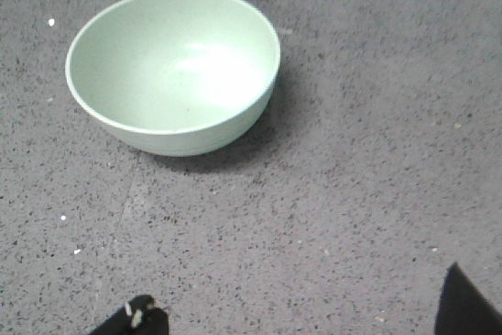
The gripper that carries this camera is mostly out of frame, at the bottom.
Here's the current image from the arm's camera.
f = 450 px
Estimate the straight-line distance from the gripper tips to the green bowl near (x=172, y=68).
283 millimeters
